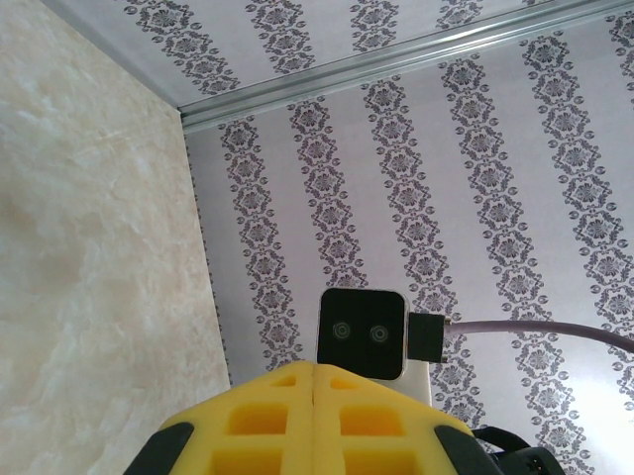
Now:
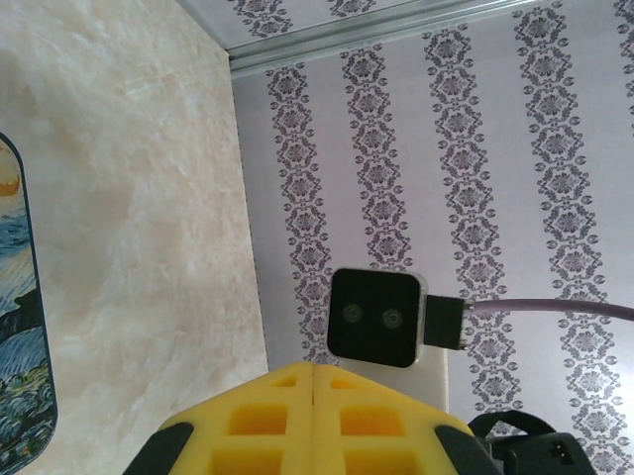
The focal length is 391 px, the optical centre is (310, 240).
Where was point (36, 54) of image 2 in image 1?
out of view
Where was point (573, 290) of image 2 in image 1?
[521, 311]
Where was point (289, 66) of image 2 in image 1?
[240, 120]
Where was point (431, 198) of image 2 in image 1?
[383, 234]
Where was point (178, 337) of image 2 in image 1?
[136, 395]
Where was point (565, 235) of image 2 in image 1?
[507, 260]
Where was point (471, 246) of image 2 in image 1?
[424, 278]
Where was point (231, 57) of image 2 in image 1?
[183, 115]
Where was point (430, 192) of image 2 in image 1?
[381, 229]
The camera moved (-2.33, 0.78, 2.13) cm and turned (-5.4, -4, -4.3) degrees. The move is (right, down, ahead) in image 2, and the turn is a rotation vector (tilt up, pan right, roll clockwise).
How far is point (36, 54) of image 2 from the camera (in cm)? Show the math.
Match in image 1: out of view, so can't triangulate
Depth by eye ≈ 26.1 cm
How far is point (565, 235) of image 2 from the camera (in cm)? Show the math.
Match in image 1: (507, 260)
Lens distortion: small
Corrected for the turn = (507, 260) rotated by (5.4, 4, 4.3) degrees = (541, 240)
Shift in x = 541 - 565 = -24 px
Pixels from centre = 541 - 310 = 231 px
Depth = (focal length · move right - pixels from centre · move ahead) / shift = (391 · (-2.33) - 231 · 2.13) / (-24) = (-911.03 - 492.03) / (-24) = -1403.06 / (-24) = 58.5 cm
